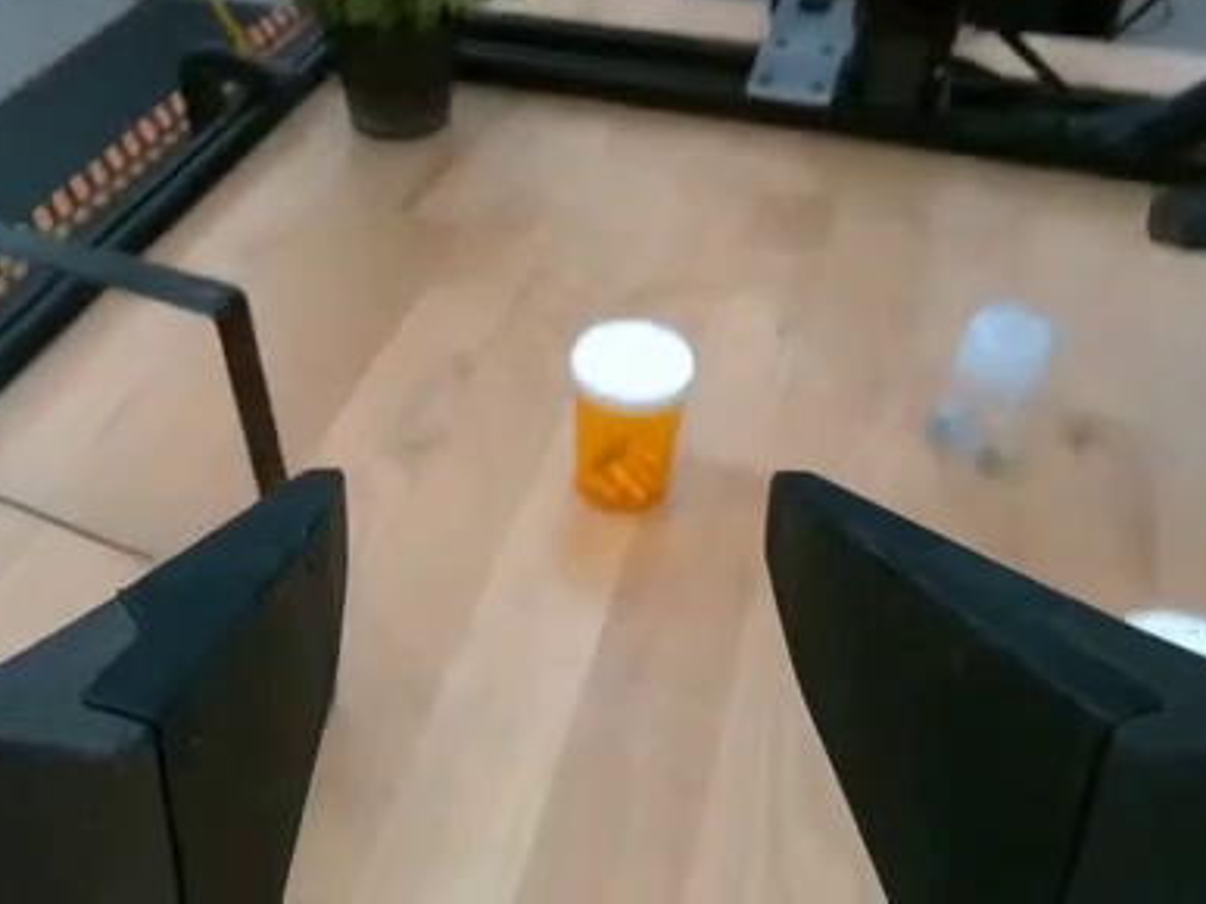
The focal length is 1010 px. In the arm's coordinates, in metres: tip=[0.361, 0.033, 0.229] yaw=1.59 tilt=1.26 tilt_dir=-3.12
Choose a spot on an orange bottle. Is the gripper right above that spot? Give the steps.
Orange bottle: pixel (631, 416)
Going straight down, the gripper lands: below the picture
Offset right in the picture ≈ 0.047 m
Offset up in the picture ≈ 0.200 m
Picture right, in the arm's axes = (cos(yaw), sin(yaw)) = (cos(1.59), sin(1.59)) = (-0.019, 1.000)
Picture up, in the arm's axes = (-sin(yaw), cos(yaw)) = (-1.000, -0.019)
Move = offset right · picture right + offset up · picture up = 0.047 · (-0.019, 1.000) + 0.200 · (-1.000, -0.019) = (-0.201, 0.043) m
Goal = tip + move = (0.361, 0.033) + (-0.201, 0.043) = (0.160, 0.076) m
Length of the move = √((-0.201)² + 0.043²) = 0.206 m
Lined up (within 0.02 m)? 0.206 ≥ 0.02, so no
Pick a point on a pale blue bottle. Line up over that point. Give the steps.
Pale blue bottle: pixel (998, 384)
Going straight down, the gripper lands: below the picture
Offset right in the picture ≈ 0.193 m
Offset up in the picture ≈ 0.223 m
Picture right, in the arm's axes = (cos(yaw), sin(yaw)) = (cos(1.59), sin(1.59)) = (-0.019, 1.000)
Picture up, in the arm's axes = (-sin(yaw), cos(yaw)) = (-1.000, -0.019)
Move = offset right · picture right + offset up · picture up = 0.193 · (-0.019, 1.000) + 0.223 · (-1.000, -0.019) = (-0.227, 0.189) m
Goal = tip + move = (0.361, 0.033) + (-0.227, 0.189) = (0.134, 0.222) m
Length of the move = √((-0.227)² + 0.189²) = 0.295 m
Lined up before the move (within 0.02 m)? 0.295 ≥ 0.02, so no
